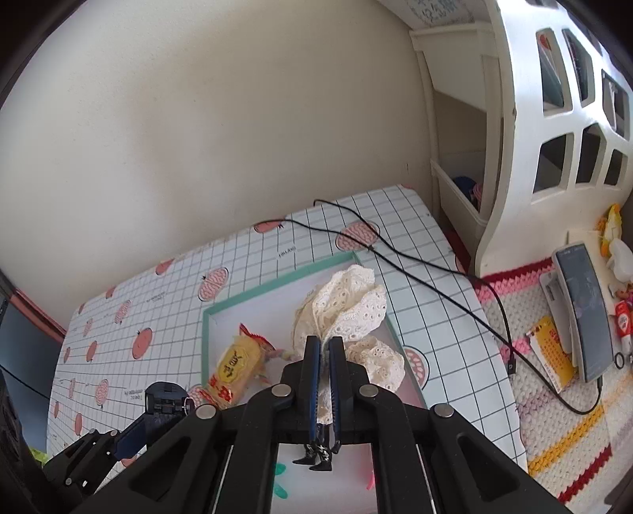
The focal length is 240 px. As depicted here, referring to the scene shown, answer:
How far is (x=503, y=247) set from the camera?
8.49 inches

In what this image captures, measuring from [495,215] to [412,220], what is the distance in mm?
171

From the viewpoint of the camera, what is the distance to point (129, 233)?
1.676ft

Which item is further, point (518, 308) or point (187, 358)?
point (187, 358)

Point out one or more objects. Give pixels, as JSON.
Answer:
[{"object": "crocheted mat", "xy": [553, 414]}, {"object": "cream lace cloth", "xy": [345, 305]}, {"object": "phone", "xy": [586, 308]}, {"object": "black cable", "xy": [418, 259]}]

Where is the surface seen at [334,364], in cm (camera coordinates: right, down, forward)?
(0.6, 3.5, 9.7)

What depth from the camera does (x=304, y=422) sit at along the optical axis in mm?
69

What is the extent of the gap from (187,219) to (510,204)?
611 mm

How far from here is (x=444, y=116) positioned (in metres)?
0.337

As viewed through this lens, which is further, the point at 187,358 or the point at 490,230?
the point at 187,358

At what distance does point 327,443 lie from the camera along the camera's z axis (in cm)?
18.2

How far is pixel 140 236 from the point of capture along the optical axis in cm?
52.5

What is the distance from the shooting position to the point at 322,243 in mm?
375

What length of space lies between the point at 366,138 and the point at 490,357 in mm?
420

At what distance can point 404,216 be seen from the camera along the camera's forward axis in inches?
14.14

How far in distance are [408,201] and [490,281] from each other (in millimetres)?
198

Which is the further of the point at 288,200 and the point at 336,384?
the point at 288,200

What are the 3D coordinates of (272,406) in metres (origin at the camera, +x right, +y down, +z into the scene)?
(-0.016, 0.041, 0.070)
